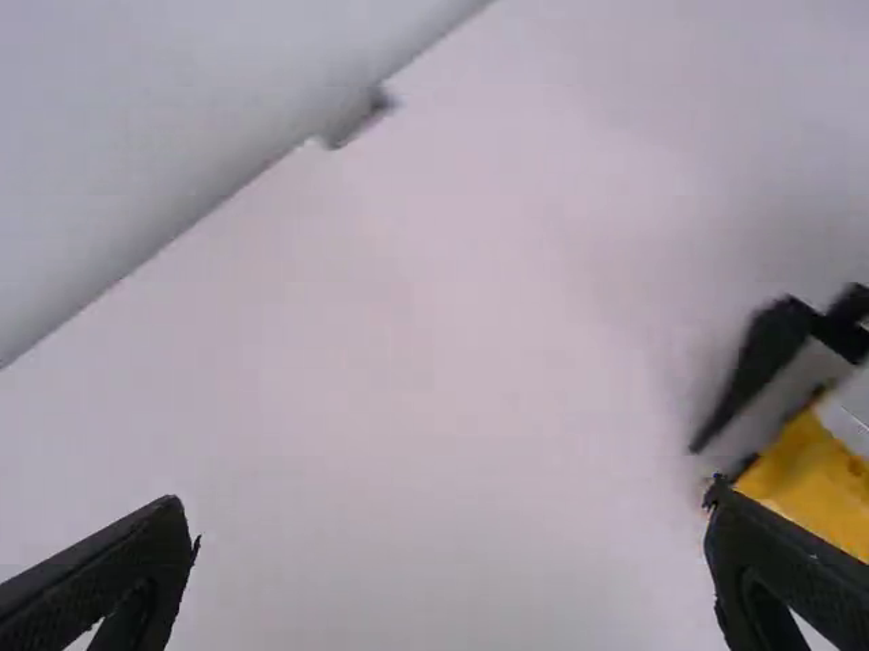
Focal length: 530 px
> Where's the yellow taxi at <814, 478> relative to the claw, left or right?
Right
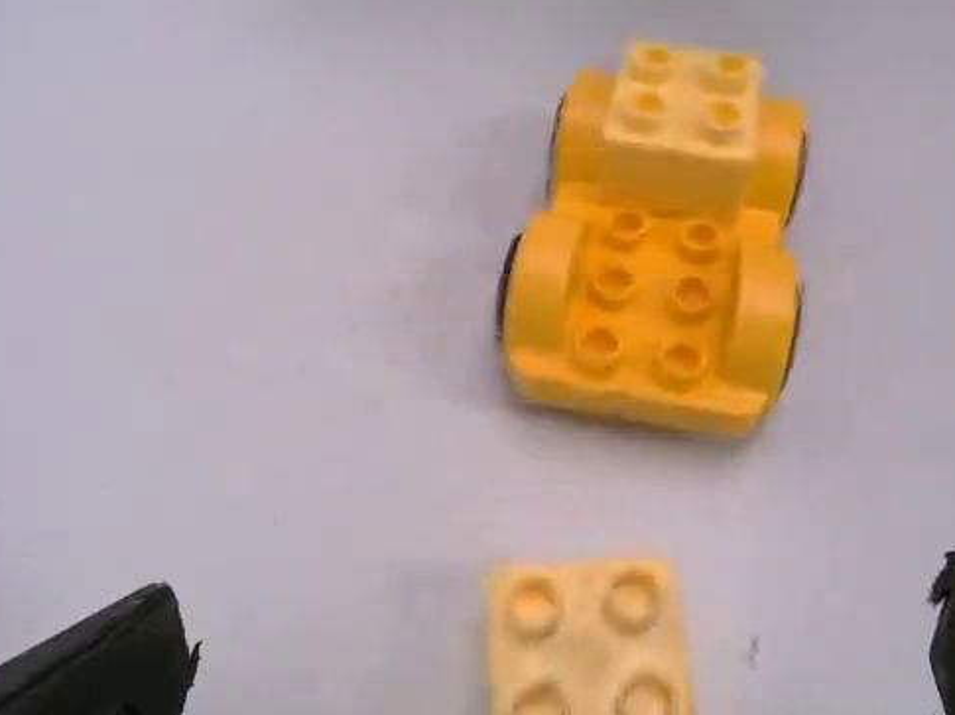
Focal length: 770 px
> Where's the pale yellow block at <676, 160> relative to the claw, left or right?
Right
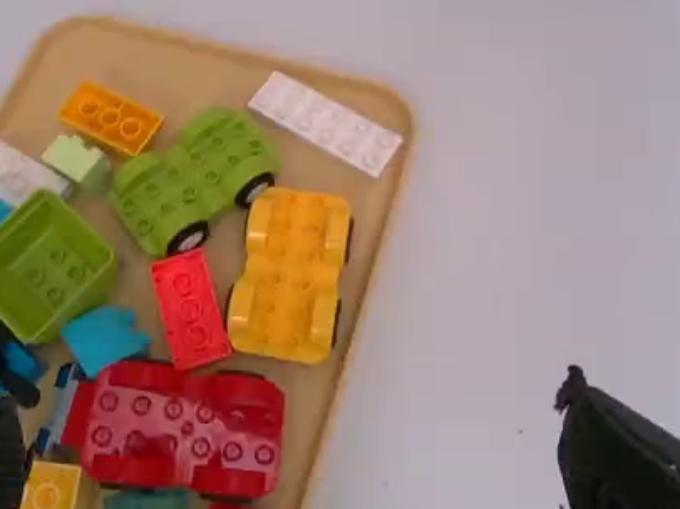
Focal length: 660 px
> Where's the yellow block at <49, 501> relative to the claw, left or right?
Left
